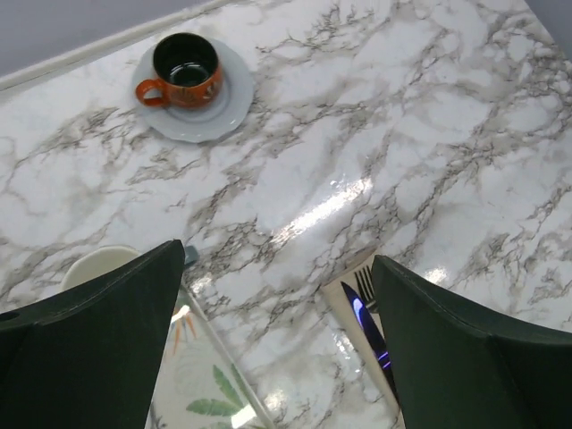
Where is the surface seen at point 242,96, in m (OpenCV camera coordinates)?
(-0.060, -0.160, 0.454)

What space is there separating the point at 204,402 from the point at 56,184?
1.011 ft

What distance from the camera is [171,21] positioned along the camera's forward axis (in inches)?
18.71

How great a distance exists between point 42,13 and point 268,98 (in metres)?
0.27

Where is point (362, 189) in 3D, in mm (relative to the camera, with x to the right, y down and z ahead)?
(101, -40, 476)

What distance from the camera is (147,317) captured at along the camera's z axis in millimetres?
117

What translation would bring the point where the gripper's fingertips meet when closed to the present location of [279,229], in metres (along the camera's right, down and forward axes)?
(-0.005, -0.005, 0.298)

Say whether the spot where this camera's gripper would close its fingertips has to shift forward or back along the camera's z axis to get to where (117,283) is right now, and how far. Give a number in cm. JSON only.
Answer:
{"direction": "back", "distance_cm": 4.5}

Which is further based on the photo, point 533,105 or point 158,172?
point 533,105

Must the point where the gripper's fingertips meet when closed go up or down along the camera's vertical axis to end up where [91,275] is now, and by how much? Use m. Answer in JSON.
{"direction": "down", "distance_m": 0.030}

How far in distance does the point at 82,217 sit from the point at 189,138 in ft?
0.52

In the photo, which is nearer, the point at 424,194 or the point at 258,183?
the point at 258,183

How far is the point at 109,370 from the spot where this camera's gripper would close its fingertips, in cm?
7.4

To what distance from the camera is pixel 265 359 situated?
1.364 ft

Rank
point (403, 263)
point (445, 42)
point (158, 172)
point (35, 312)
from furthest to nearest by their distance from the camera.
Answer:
point (445, 42) → point (403, 263) → point (158, 172) → point (35, 312)

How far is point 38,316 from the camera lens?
8.0 centimetres

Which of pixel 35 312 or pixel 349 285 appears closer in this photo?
pixel 35 312

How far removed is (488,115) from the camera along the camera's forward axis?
533 millimetres

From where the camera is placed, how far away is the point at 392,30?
1.751ft

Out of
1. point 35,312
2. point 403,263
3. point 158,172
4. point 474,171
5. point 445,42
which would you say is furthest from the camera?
point 445,42

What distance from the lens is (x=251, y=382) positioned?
40.9 cm

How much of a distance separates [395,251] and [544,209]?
0.25 metres

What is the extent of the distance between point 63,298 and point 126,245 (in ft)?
1.14

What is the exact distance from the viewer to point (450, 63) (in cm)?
54.0

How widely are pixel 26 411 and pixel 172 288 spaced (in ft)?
0.25

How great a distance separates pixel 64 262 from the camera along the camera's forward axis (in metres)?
0.40

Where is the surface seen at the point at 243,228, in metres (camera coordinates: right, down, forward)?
(-0.056, 0.012, 0.440)
